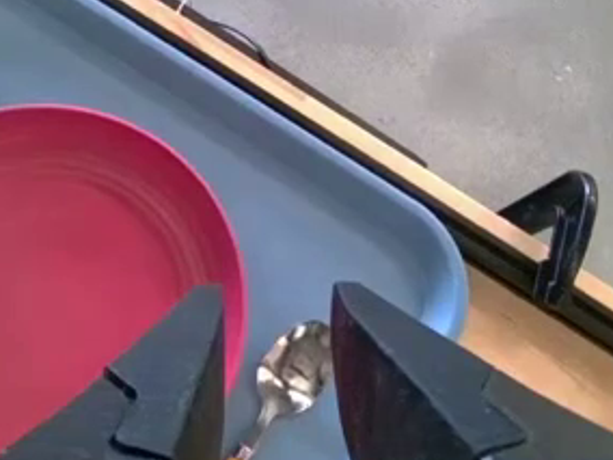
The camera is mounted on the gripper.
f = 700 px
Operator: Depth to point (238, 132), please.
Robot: 48.2 centimeters
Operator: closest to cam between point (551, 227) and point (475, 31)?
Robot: point (551, 227)
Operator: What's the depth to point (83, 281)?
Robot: 43.4 centimeters
